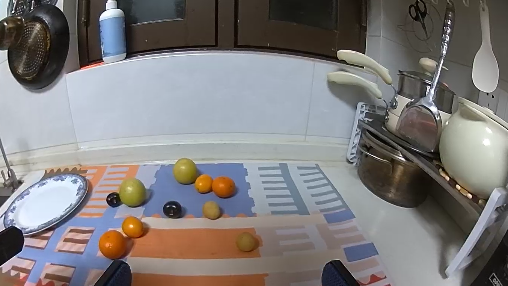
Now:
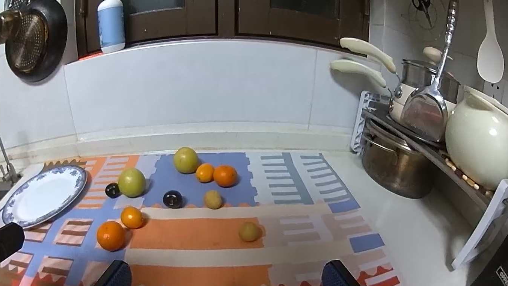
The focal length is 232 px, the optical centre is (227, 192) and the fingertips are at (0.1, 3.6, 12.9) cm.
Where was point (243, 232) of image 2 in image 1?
[240, 242]
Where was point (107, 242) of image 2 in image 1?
[108, 250]
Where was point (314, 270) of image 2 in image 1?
[308, 278]
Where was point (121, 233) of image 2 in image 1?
[122, 242]
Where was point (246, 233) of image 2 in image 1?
[243, 243]
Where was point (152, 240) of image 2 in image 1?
[152, 249]
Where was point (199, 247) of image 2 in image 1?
[197, 257]
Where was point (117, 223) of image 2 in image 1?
[118, 232]
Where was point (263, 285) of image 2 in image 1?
out of view
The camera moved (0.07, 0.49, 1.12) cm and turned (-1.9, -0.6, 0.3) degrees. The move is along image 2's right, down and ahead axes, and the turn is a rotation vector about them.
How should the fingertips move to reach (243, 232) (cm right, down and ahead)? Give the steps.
Match in image 1: (240, 242)
Lens distortion: small
With the camera's turn undone = (240, 242) rotated by (1.9, 0.6, -0.3) degrees = (243, 234)
Disparity in y = 234 − 232 = 2 px, too small to triangulate
Estimated depth ≈ 29.8 cm
Right of the camera = (x − centre x) × depth / focal length = (243 − 227) × 29.8 / 232 = 2.1 cm
Down from the camera = (y − centre y) × depth / focal length = (232 − 192) × 29.8 / 232 = 5.1 cm
From the fingertips = (right, down, depth) − fingertips = (2.1, 5.1, 29.8) − (0.1, 3.6, 12.9) = (2.0, 1.5, 16.9) cm
Between the fingers? no
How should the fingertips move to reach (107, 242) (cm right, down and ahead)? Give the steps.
Match in image 1: (108, 250)
Lens distortion: too large to triangulate
Estimated depth ≈ 26.6 cm
Right of the camera ≈ -15.5 cm
Down from the camera ≈ 6.4 cm
From the fingertips = (right, down, depth) − fingertips = (-15.5, 6.4, 26.6) − (0.1, 3.6, 12.9) = (-15.6, 2.8, 13.7) cm
Between the fingers? no
